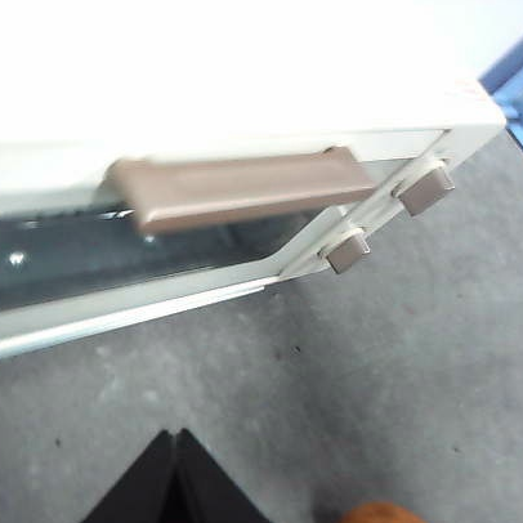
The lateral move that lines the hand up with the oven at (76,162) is 35 millimeters left.
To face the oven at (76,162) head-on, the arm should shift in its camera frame up.
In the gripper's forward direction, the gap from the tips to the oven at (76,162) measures 102 millimeters.
